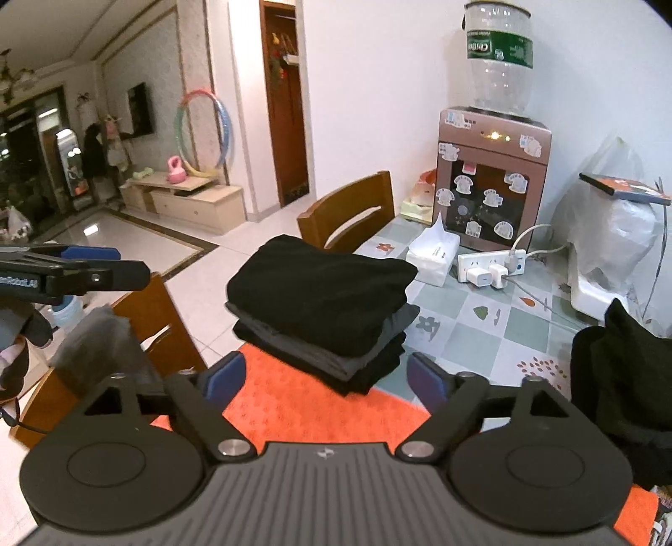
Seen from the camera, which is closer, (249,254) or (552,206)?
(552,206)

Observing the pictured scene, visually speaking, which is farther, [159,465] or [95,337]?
[95,337]

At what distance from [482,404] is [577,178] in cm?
94.1

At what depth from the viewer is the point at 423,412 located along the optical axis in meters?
0.417

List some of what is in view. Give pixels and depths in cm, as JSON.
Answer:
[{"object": "orange mat", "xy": [303, 403], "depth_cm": 44.4}]

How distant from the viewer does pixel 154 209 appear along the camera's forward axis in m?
3.327

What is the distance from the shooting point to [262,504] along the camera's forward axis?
0.136 ft

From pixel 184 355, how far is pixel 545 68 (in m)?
1.152

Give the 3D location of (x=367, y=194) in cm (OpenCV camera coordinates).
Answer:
(11.8, -26.7, 89.8)

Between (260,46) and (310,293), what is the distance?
2674 millimetres

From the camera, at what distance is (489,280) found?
610 millimetres

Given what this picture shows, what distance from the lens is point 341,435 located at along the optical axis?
1.307ft

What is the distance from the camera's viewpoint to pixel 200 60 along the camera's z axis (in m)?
2.122

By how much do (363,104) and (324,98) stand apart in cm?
16.1

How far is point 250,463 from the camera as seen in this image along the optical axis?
0.052 m

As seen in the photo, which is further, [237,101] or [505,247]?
[237,101]

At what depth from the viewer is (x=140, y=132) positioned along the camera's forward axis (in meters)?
3.084

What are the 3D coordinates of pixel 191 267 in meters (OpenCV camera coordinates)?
(-1.063, -0.138, 2.291)
